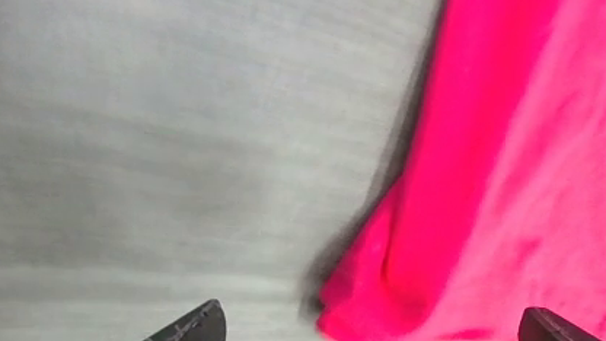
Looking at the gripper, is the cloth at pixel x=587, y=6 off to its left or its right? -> right
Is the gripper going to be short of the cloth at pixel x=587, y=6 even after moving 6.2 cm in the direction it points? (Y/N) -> Y
